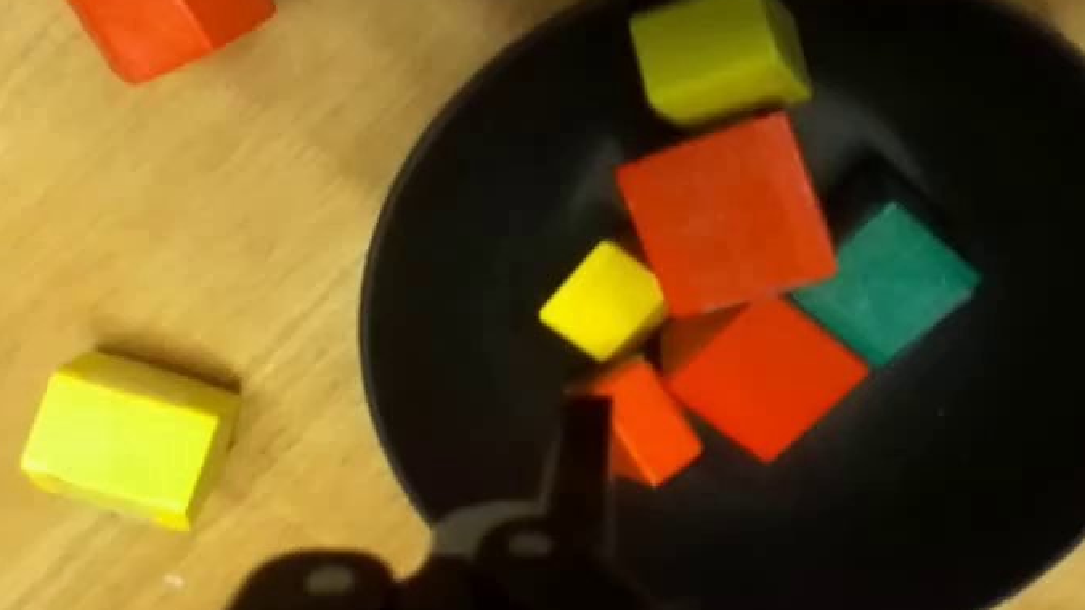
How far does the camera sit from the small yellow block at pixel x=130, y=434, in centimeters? That's 29.0 cm.
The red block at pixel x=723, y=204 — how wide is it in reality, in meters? About 0.039 m, judging by the image.
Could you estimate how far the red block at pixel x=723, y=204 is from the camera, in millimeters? Estimated at 253 mm.
